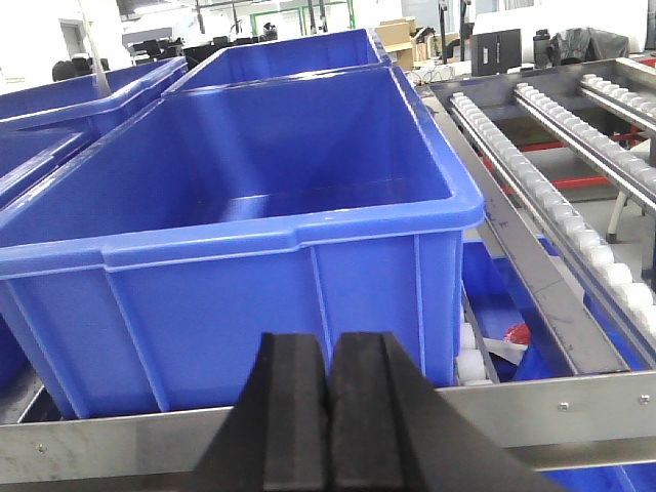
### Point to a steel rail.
(574, 405)

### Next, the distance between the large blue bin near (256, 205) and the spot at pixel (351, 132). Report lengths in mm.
180

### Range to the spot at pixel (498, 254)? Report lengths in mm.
540

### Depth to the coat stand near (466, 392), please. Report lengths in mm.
not in the image

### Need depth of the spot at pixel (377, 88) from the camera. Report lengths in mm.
728

